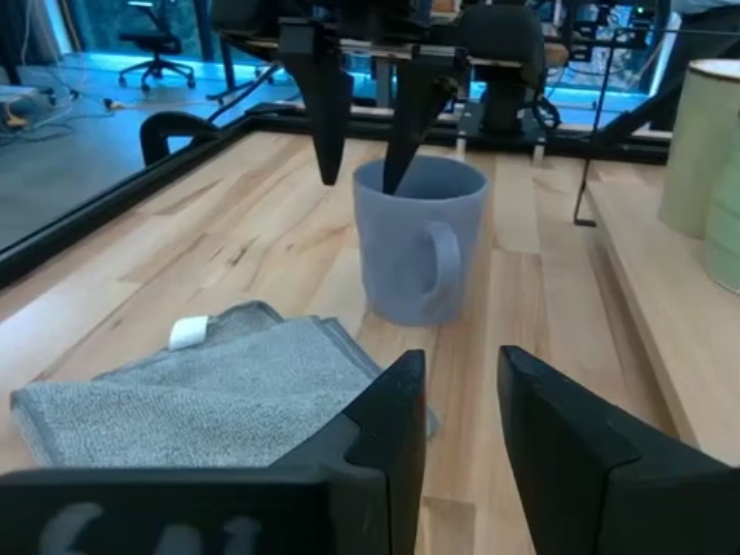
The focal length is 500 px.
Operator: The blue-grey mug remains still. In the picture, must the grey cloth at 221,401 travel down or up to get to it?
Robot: up
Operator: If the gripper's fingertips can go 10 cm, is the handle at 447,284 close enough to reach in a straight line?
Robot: no
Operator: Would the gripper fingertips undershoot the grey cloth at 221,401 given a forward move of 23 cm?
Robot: no
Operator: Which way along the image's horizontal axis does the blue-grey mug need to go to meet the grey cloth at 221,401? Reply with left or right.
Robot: left
